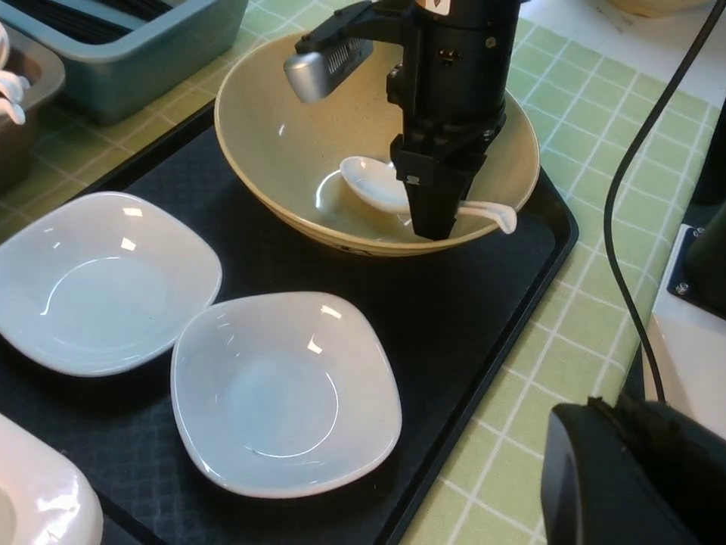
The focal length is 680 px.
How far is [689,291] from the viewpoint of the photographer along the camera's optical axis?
532 mm

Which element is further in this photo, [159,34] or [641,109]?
[641,109]

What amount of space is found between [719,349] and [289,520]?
1.119 ft

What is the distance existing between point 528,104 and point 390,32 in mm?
311

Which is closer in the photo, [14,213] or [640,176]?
[14,213]

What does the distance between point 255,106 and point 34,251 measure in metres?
0.181

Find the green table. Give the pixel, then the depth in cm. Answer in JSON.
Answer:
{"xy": [545, 317], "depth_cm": 48.8}

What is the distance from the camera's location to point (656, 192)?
59.9 cm

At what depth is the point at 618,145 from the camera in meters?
0.634

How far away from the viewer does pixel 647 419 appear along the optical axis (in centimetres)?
10.6

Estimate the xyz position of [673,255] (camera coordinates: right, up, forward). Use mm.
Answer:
(251, 14, 560)

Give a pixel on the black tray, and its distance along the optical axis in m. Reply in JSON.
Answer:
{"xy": [470, 302], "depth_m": 0.481}

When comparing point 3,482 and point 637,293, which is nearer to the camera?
point 3,482

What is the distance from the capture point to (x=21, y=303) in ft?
1.316

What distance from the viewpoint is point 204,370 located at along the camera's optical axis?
390mm

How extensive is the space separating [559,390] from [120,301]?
28.9cm

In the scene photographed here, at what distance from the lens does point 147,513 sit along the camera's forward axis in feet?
1.167

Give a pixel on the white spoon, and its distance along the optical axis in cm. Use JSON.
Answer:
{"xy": [376, 185], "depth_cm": 50.3}

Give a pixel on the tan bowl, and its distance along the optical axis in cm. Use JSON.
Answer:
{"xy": [274, 144], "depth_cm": 50.2}

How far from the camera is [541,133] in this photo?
2.057 ft

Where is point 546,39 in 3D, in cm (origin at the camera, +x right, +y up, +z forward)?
(19.4, 24.6, 73.2)
